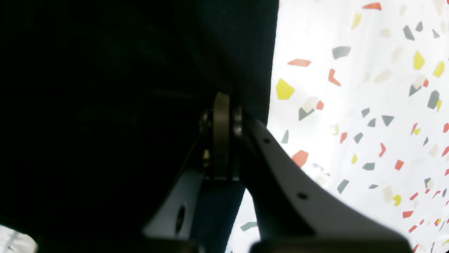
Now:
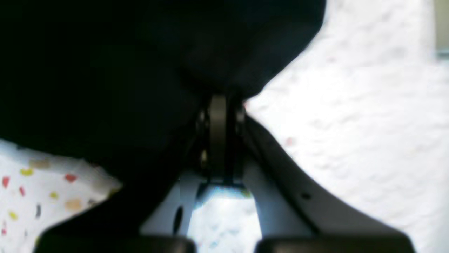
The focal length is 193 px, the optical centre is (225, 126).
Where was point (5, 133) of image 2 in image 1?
out of view
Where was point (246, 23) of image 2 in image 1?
out of view
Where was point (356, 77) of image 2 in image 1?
out of view
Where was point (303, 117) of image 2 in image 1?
out of view
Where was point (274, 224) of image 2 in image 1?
on the gripper
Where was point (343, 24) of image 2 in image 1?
out of view
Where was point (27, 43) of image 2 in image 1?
out of view
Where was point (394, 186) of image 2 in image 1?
out of view
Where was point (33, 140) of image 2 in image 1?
out of view
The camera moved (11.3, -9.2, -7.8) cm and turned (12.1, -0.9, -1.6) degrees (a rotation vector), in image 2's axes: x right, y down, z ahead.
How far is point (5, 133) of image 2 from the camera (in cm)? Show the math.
In image 1: out of view, so can't triangulate
Estimated depth: about 15.0 cm
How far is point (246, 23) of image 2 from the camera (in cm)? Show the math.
In image 1: out of view, so can't triangulate
Estimated depth: about 17.1 cm
